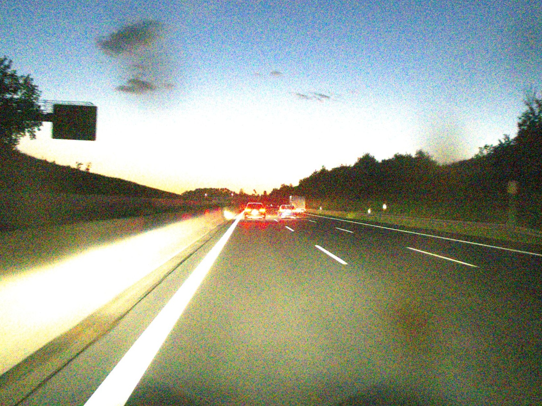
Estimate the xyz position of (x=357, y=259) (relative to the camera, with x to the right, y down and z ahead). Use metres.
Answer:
(2.47, 1.55, 16.00)

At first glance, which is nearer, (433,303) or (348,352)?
(348,352)

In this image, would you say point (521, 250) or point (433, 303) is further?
point (521, 250)

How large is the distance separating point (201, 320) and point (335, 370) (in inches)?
105

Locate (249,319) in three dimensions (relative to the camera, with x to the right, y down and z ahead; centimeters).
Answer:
(-29, 151, 754)

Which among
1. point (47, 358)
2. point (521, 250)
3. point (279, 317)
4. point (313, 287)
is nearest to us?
point (47, 358)

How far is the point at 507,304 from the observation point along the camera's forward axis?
894 cm

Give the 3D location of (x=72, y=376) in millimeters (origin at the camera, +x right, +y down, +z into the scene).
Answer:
(-1773, 1479, 4959)

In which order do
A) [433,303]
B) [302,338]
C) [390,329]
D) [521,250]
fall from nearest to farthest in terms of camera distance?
[302,338] → [390,329] → [433,303] → [521,250]

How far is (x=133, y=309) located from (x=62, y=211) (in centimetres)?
495

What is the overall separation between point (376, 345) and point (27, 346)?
146 inches

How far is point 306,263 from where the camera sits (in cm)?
1463

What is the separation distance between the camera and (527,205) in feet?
117

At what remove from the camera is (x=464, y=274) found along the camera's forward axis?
12883 millimetres

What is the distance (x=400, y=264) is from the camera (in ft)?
48.4

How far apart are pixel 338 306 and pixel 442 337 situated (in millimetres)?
2139

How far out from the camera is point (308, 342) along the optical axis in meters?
6.34

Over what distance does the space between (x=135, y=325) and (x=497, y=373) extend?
4184mm

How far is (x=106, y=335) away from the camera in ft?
21.6

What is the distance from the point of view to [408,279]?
11.9 meters

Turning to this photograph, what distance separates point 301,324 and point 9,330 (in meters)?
3.50

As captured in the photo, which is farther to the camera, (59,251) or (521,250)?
(521,250)

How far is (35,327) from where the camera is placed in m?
5.84
